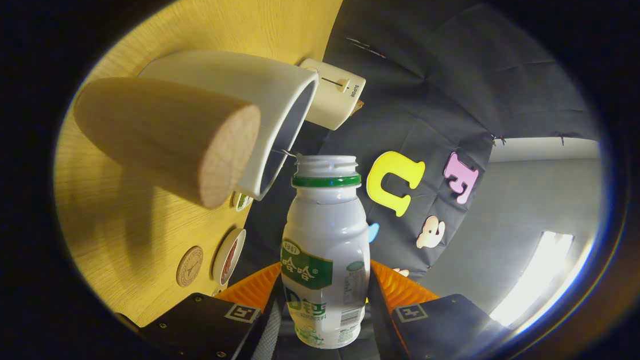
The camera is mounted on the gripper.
Question: the spot at pixel (x=256, y=318) vs the spot at pixel (x=421, y=277), which is further away
Answer: The spot at pixel (x=421, y=277).

Question: the spot at pixel (x=194, y=228) vs the spot at pixel (x=375, y=143), which is further away
Answer: The spot at pixel (x=375, y=143).

Question: the spot at pixel (x=335, y=271) vs the spot at pixel (x=234, y=279), which is further away
Answer: The spot at pixel (x=234, y=279).

Question: From the camera, how far is the spot at pixel (x=392, y=75)?
Answer: Approx. 30.7 inches.

Question: Distance from the spot at pixel (x=375, y=143) to the spot at pixel (x=194, y=228)?
Answer: Approx. 31.2 inches.

Question: distance the spot at pixel (x=392, y=75) and the spot at pixel (x=256, y=318)
Answer: Approx. 42.4 inches.

